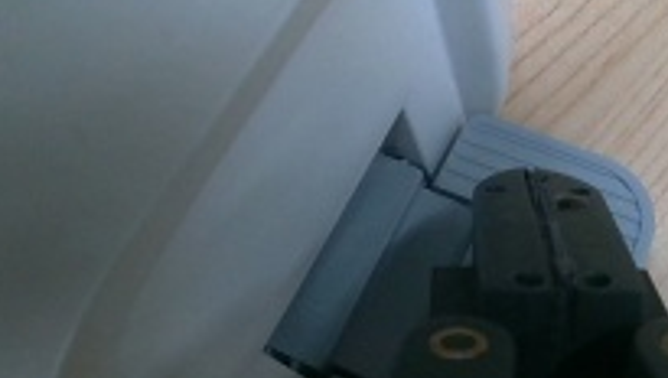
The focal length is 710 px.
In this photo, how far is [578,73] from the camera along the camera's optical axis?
13.4cm

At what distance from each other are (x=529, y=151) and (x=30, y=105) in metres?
0.078

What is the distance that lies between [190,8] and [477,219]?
0.158 ft

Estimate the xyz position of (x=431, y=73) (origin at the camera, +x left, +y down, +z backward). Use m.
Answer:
(-0.015, -0.018, -0.107)

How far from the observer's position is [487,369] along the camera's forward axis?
0.064 meters

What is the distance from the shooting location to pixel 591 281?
0.074 m

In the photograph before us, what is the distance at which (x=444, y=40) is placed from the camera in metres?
0.106

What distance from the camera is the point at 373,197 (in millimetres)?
99

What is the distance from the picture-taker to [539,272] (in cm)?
7.6

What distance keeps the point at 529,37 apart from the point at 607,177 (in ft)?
0.145

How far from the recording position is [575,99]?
5.19 inches

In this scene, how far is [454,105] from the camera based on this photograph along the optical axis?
4.57 inches

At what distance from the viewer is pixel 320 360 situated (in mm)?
90

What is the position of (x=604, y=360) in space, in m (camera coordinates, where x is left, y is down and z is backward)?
(-0.029, 0.018, -0.072)

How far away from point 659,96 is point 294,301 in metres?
0.080

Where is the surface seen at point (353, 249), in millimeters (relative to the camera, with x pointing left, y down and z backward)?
(-3, 8, -96)

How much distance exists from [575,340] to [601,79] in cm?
7.5

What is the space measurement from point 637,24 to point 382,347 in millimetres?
88
